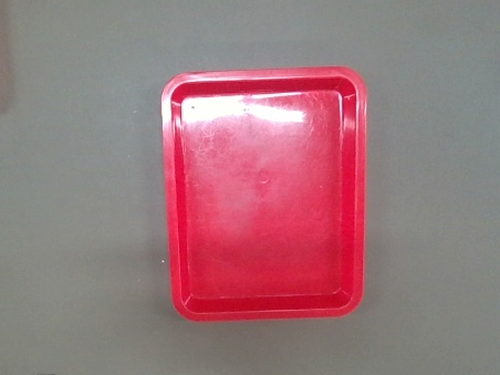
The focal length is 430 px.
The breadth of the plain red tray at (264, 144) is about 0.263 m.
